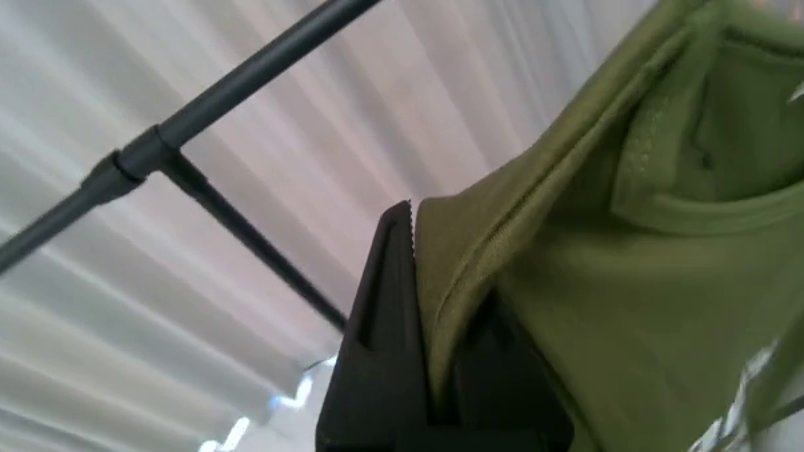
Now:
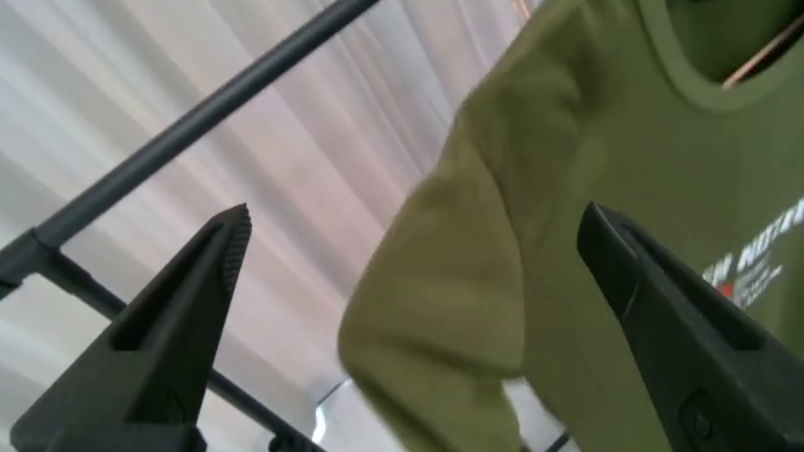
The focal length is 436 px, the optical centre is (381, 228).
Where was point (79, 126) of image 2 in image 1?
[196, 18]
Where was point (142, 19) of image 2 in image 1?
out of view
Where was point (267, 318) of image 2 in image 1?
[355, 231]
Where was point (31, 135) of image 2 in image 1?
[153, 25]
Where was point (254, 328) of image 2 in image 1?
[341, 240]
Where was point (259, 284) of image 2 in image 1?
[351, 198]
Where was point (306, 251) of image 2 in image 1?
[401, 171]
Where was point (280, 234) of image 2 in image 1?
[378, 150]
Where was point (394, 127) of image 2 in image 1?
[517, 44]
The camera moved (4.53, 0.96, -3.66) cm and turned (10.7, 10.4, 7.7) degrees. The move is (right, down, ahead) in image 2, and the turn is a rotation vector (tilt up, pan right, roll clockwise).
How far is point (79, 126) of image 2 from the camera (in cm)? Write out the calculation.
In image 1: (196, 18)
Lens distortion: small
Without the rotation = (196, 18) rotated by (-10.7, -10.4, -7.7) degrees = (87, 127)
Shift in x = 87 - 79 = 8 px, too small to triangulate
Depth by eye: about 87.4 cm
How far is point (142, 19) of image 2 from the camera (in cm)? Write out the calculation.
In image 1: out of view, so can't triangulate
Depth by eye: about 85.9 cm
